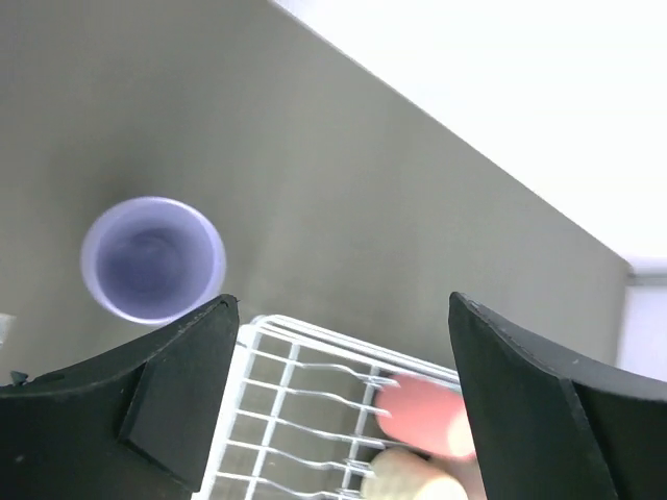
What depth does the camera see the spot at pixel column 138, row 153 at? About 15.6 inches.
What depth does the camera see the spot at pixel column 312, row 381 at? About 18.4 inches.
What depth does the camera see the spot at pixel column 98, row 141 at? About 15.0 inches.
